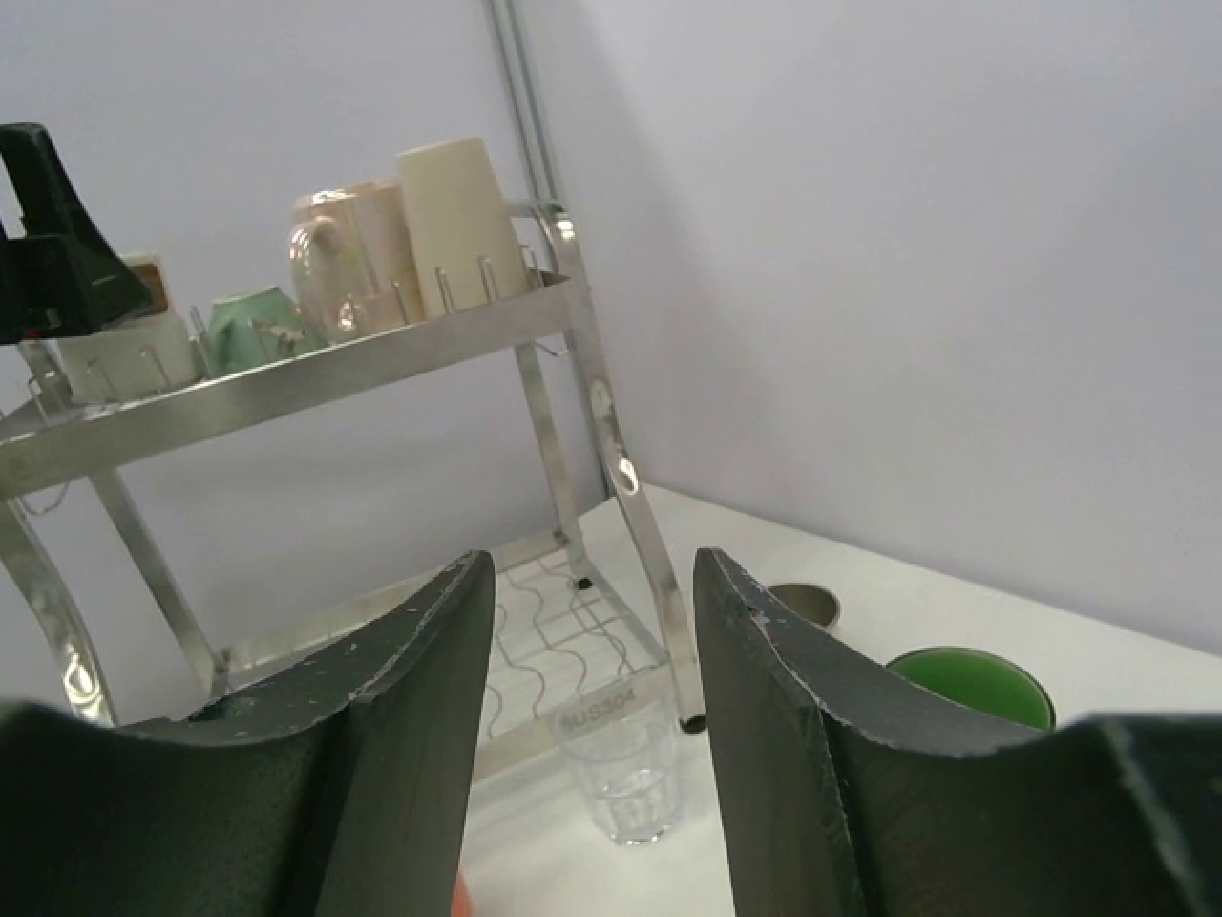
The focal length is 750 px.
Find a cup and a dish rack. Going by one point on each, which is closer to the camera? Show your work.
Cup: pixel (613, 734), depth ≈ 54.7 cm
Dish rack: pixel (566, 635), depth ≈ 68.4 cm
Comparison: 54.7 < 68.4
Closer to the camera: cup
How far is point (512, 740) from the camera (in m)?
0.542
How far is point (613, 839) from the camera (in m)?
0.526
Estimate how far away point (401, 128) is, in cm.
81.1
